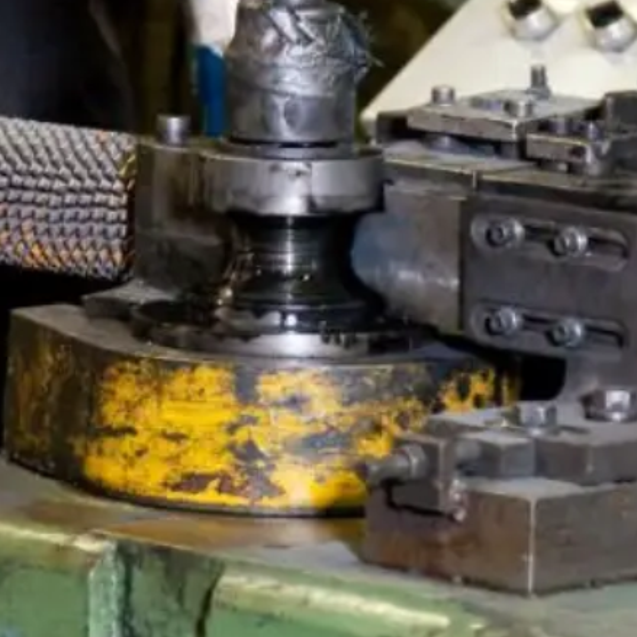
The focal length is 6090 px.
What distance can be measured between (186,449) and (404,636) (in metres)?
0.27

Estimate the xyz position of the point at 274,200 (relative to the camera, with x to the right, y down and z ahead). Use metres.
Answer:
(-0.02, -0.05, 2.59)

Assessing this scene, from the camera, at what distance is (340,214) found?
261 cm

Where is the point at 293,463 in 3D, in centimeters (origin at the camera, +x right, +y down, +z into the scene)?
(-1, 6, 254)

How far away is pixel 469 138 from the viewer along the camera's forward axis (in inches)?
109

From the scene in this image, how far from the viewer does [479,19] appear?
5181 mm

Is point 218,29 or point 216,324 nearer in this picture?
point 216,324

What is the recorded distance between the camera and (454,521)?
94.1 inches

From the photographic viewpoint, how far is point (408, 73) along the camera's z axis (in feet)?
16.7

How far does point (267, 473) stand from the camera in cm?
254

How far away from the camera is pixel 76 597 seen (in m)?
2.45

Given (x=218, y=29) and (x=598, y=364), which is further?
(x=218, y=29)

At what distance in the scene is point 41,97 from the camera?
4028 millimetres

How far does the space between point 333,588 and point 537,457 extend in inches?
4.7

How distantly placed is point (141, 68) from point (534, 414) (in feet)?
13.7

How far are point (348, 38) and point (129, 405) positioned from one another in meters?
0.19

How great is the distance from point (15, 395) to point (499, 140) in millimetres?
249

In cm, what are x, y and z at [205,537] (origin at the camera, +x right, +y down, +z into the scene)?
(-5, 9, 248)

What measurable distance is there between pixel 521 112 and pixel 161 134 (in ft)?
0.54

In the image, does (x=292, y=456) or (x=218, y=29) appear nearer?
(x=292, y=456)

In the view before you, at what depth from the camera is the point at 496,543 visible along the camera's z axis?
2.38 metres
